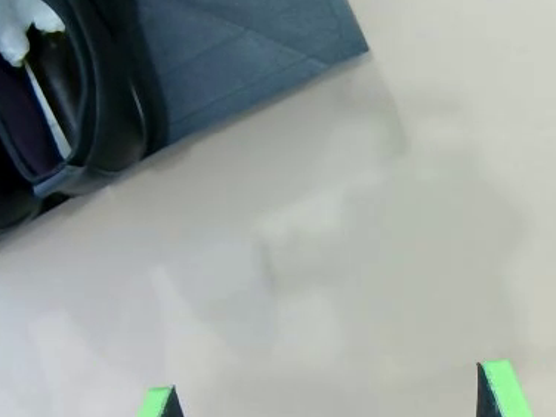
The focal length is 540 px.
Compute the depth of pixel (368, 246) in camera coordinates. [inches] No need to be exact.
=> 15 inches
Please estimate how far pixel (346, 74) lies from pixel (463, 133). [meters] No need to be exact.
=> 0.09 meters
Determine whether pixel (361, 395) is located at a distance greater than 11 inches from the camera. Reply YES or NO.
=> YES
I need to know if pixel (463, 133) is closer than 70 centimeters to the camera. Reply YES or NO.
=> YES
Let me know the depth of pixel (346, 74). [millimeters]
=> 364 millimeters
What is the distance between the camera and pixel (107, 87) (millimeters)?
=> 252 millimeters
